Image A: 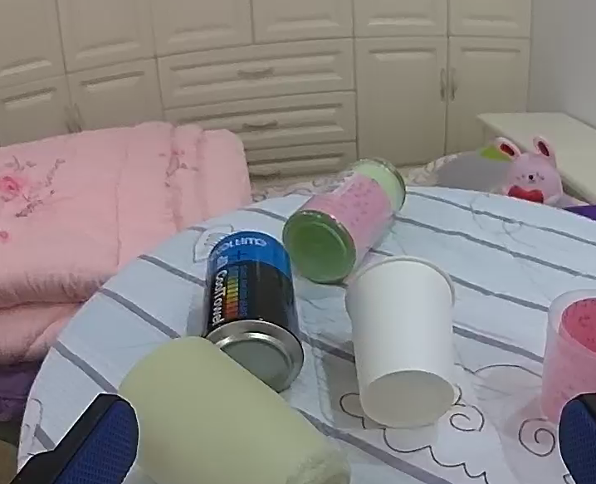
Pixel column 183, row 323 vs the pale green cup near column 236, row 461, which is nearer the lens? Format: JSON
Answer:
{"result": "pale green cup near column 236, row 461"}
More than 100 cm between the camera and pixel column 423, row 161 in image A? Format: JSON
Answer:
{"result": true}
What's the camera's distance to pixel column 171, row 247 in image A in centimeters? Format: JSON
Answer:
{"result_cm": 49.2}
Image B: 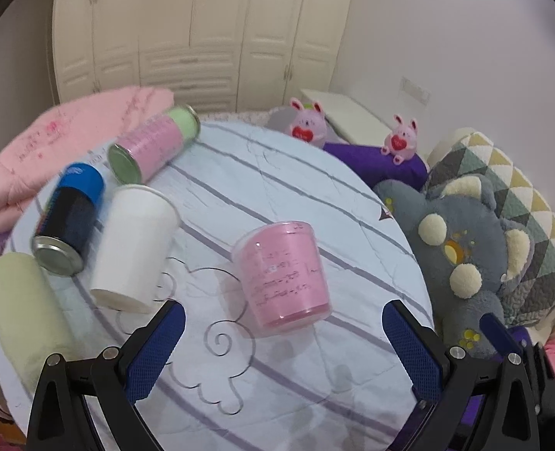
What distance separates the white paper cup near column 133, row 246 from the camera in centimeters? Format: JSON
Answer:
{"result_cm": 14.8}
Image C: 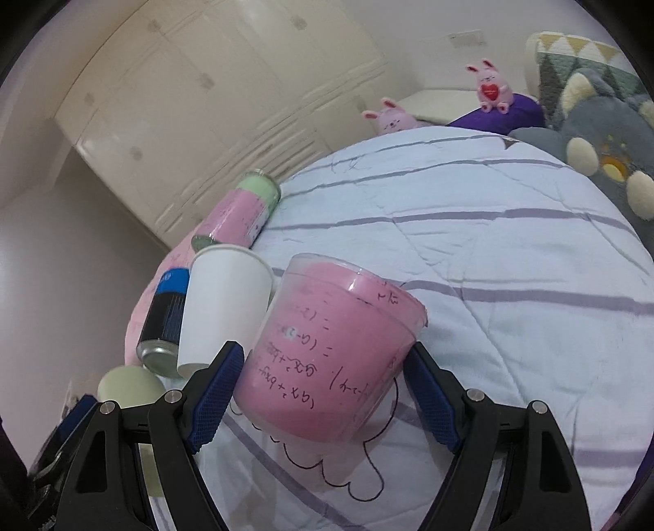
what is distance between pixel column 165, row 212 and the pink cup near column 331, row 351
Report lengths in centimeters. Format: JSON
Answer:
{"result_cm": 220.4}
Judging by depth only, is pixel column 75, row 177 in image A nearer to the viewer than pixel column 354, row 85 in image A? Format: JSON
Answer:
{"result": true}
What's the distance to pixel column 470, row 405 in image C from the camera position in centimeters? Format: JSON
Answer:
{"result_cm": 6.3}
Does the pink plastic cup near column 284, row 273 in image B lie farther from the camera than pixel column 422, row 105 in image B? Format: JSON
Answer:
{"result": false}
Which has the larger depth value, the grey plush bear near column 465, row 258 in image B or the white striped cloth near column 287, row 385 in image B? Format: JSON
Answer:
{"result": "grey plush bear"}
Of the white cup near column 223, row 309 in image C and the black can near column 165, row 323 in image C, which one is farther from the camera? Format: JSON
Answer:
{"result": "black can"}
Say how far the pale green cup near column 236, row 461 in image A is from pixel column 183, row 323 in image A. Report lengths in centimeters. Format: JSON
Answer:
{"result_cm": 19.8}
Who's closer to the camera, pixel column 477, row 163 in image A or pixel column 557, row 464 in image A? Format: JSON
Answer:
{"result": "pixel column 557, row 464 in image A"}
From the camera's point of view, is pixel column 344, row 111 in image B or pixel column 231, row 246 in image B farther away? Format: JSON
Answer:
{"result": "pixel column 344, row 111 in image B"}
